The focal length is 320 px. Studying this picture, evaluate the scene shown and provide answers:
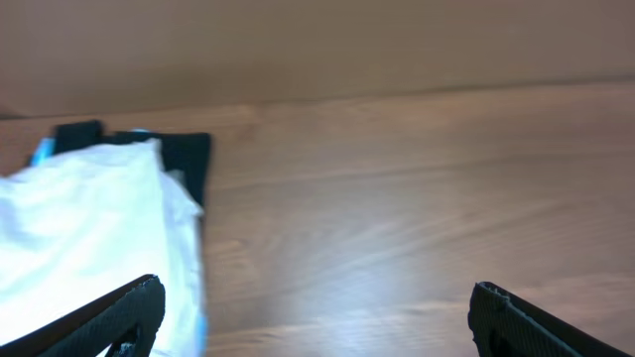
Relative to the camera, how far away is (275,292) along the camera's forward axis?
444mm

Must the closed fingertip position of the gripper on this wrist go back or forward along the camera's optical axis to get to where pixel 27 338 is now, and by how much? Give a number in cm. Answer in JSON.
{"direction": "back", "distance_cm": 3.7}

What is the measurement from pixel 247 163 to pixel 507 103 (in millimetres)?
520

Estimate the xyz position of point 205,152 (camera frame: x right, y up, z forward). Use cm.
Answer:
(-18.2, 4.4, 51.4)

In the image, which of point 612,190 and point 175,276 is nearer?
point 175,276

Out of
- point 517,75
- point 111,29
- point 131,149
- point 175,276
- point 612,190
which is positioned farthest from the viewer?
point 517,75

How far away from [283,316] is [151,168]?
0.268 meters

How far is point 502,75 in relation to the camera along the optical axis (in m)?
0.626

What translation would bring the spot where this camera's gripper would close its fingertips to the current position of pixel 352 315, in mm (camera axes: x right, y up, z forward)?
(46, -152, 343)

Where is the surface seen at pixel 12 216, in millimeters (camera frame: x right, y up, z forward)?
(-386, -46, 400)

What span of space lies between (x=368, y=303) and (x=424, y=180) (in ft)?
0.733

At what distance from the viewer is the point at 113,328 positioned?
7.3 centimetres

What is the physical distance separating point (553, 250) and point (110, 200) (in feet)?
2.120

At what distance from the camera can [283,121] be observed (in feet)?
1.888

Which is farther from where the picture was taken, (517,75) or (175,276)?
(517,75)

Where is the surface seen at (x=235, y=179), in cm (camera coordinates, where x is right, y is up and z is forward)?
(-13.4, 0.0, 51.6)

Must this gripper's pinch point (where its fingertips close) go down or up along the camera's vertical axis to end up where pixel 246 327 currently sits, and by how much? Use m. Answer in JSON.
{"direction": "down", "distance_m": 0.161}

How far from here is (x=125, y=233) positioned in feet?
1.268

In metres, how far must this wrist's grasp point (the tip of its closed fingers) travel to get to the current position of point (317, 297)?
0.373

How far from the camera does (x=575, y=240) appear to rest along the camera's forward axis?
0.514 meters

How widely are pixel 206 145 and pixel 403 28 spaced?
13.95 inches

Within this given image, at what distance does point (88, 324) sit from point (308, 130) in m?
0.520

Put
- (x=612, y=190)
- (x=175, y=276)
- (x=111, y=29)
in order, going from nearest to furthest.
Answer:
(x=175, y=276), (x=111, y=29), (x=612, y=190)

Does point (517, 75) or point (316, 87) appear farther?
point (517, 75)

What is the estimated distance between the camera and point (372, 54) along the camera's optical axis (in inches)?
20.47

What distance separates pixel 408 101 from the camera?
0.620 metres

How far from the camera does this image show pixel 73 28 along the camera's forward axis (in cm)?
40.0
